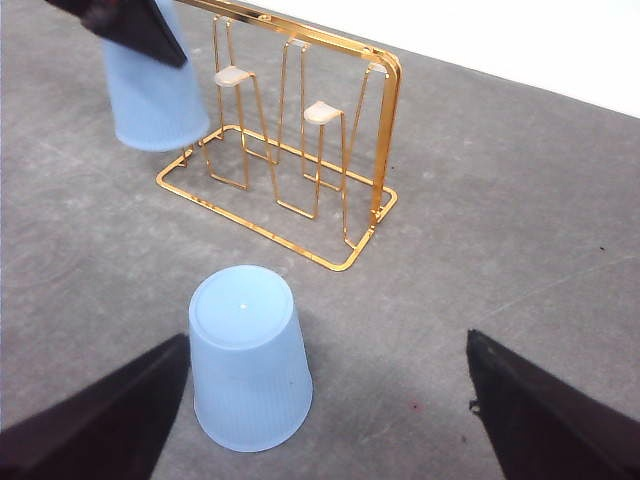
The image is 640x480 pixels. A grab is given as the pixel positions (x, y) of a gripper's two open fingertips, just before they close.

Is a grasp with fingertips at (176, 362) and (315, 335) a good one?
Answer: Yes

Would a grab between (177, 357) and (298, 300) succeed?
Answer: Yes

